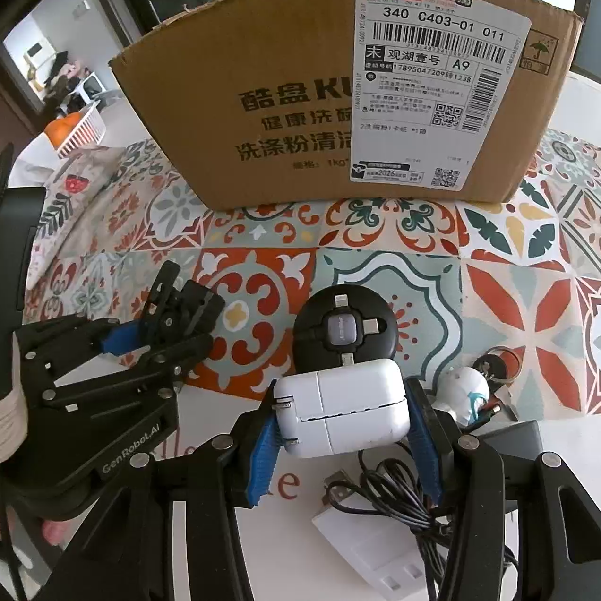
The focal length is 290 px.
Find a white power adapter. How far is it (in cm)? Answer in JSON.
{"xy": [345, 419], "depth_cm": 8.7}
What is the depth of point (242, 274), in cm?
18.7
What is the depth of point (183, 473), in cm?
6.4
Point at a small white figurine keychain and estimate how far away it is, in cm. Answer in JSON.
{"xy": [466, 393], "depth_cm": 12.4}
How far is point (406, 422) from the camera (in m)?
0.088
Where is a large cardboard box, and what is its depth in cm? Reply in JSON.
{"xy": [355, 100], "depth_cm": 11.4}
